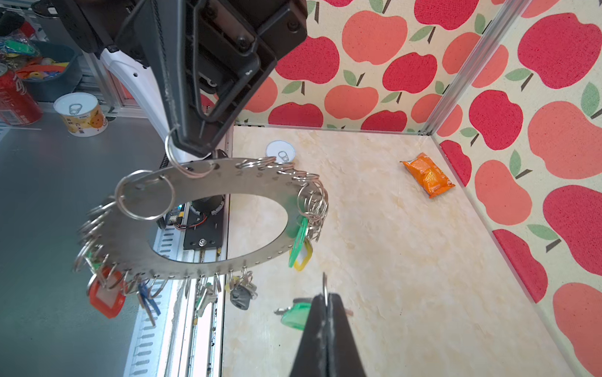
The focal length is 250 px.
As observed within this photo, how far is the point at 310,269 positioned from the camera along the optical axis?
0.54 meters

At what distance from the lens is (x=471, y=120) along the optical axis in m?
0.75

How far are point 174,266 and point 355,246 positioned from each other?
491 mm

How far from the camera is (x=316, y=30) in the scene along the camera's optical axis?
606 mm

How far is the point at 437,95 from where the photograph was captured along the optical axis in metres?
0.82

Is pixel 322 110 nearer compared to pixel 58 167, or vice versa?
pixel 58 167

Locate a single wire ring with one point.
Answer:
(177, 159)

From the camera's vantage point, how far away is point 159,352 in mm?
435

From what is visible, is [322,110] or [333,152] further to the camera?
[322,110]

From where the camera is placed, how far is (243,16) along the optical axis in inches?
5.57

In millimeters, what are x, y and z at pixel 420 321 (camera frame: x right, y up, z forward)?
(252, -258, 516)

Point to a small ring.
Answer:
(324,286)

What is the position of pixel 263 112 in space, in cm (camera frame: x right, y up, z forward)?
(-11.6, 22.9, 78.5)

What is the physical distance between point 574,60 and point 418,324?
0.66 m

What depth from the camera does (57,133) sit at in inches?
24.57

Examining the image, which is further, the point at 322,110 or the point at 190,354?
the point at 322,110

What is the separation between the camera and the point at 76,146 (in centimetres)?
61.3

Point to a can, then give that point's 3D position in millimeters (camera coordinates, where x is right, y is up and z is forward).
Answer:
(282, 151), at (-44, 89, 631)

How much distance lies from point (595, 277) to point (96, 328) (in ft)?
3.11

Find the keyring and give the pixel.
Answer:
[236,181]

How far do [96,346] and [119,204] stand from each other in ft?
1.51
